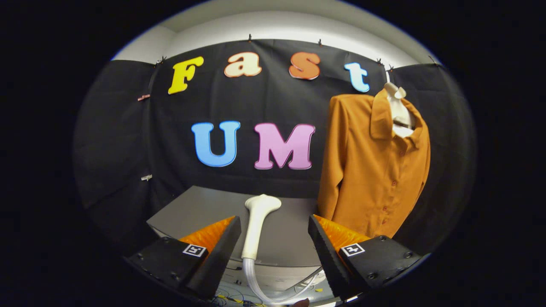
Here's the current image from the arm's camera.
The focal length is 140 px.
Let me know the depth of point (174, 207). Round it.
36cm.

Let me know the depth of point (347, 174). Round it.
30cm.

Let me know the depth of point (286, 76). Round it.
72cm.

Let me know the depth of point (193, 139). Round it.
75cm.

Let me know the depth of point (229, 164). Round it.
82cm.

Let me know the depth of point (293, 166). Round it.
86cm.

